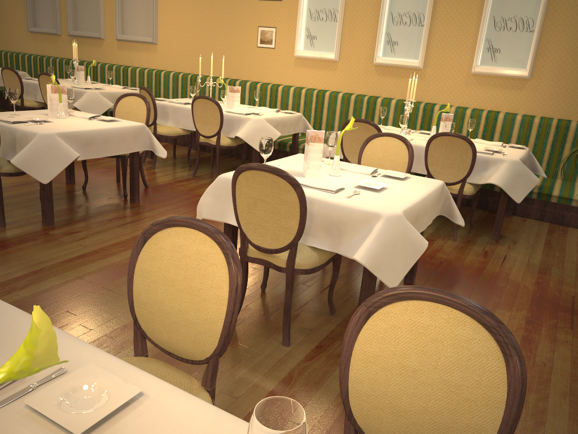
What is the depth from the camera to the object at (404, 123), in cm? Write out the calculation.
Edges: (404, 114), (402, 135)
Actual span across the view ≈ 21.3 cm
Apparent span = √((404 - 402)² + (135 - 114)²) = 21 px
Focal length ≈ 500 px
Distance = focal length · actual span / apparent span = 500 · 21.3 / 21 = 507.1 cm
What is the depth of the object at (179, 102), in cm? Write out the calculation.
Edges: (167, 100), (191, 103)
Actual span across the view ≈ 29.9 cm
Apparent span = √((191 - 167)² + (103 - 100)²) = 24 px
Distance = focal length · actual span / apparent span = 500 · 29.9 / 24 = 622.9 cm
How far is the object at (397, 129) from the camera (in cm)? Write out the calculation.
Edges: (381, 126), (409, 130)
Actual span across the view ≈ 32.2 cm
Apparent span = √((409 - 381)² + (130 - 126)²) = 28 px
Distance = focal length · actual span / apparent span = 500 · 32.2 / 28 = 575.0 cm
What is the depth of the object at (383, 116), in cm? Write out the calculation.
Edges: (384, 106), (380, 128)
Actual span across the view ≈ 24.5 cm
Apparent span = √((384 - 380)² + (128 - 106)²) = 22 px
Distance = focal length · actual span / apparent span = 500 · 24.5 / 22 = 556.8 cm
